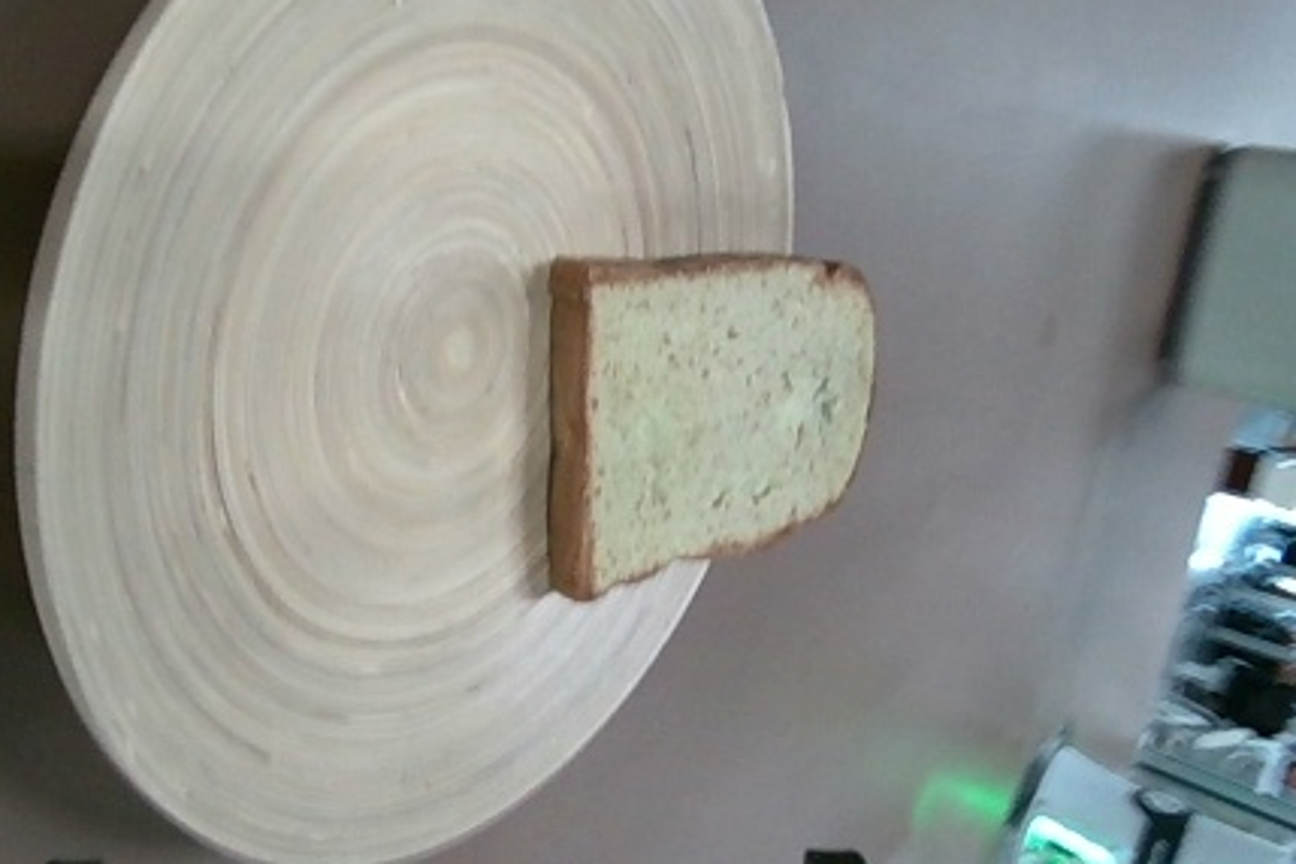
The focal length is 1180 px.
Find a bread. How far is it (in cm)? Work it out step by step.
Pixel: (711, 376)
Edge pixels: (709, 556), (713, 256)
Apparent size = √((713 - 709)² + (556 - 256)²) = 300 px
Physical size ≈ 10.8 cm
Distance from the camera = focal length · physical size / apparent size = 1180 · 10.8 / 300 = 42.5 cm
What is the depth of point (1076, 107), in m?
0.78
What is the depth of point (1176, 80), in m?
0.96
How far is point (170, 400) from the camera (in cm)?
26.8
